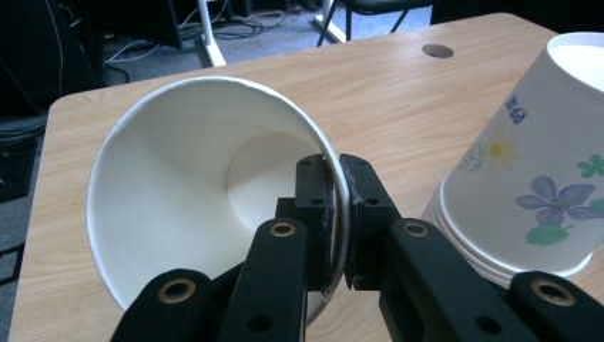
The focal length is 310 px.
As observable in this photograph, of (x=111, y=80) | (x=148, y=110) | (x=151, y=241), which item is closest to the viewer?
(x=148, y=110)

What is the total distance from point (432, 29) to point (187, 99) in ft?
1.86

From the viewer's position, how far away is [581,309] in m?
0.05

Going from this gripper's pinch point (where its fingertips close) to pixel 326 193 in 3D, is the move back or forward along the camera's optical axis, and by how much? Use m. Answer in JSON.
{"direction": "back", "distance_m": 0.028}

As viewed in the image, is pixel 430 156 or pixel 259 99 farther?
pixel 430 156

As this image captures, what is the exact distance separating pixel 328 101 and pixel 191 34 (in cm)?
175.5

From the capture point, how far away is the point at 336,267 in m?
0.09

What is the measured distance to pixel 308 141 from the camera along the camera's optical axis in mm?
156

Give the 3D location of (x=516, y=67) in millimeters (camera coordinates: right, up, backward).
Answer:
(321, 156, -460)

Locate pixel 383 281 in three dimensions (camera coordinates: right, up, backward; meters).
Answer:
(0.021, -0.029, -0.081)

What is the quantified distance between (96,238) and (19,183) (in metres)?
1.29

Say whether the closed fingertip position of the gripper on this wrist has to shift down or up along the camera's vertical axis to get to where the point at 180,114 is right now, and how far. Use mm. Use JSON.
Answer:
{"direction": "up", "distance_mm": 30}

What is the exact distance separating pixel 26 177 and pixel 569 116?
55.58 inches

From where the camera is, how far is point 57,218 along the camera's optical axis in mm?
266

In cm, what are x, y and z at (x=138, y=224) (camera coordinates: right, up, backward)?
(-6.8, -2.2, -12.9)

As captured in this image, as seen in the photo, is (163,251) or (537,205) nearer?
(537,205)

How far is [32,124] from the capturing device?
1.19 meters

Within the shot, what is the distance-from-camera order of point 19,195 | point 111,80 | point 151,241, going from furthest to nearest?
point 111,80
point 19,195
point 151,241

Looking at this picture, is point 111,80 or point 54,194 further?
point 111,80

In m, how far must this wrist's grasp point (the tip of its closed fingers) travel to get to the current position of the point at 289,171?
0.06

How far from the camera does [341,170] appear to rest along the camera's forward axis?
0.09 metres

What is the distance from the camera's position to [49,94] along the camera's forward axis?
117.2cm

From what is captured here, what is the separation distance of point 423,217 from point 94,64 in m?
1.62

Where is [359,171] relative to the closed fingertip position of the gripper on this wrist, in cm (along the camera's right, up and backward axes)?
(0.8, 0.7, 1.7)

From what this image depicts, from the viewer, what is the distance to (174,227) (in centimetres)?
14.9

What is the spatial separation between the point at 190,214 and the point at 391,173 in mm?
209

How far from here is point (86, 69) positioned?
1.24 meters
